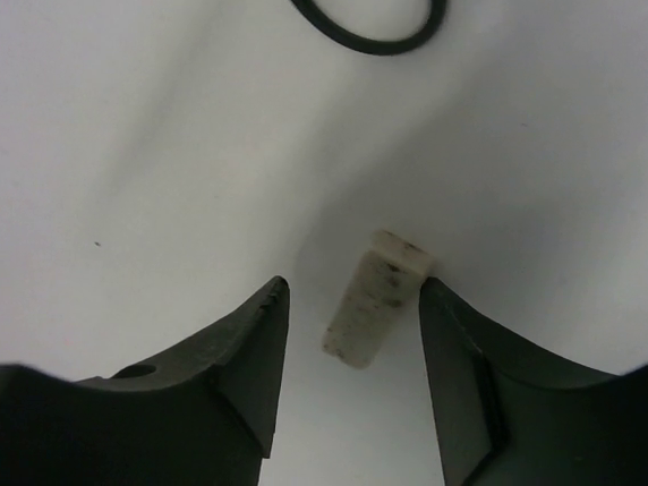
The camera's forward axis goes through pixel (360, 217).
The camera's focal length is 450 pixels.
If the camera's axes are x right, y down, z forward, what are the coordinates of the white eraser relative to the camera, in millimetres?
(10, 16, 137)
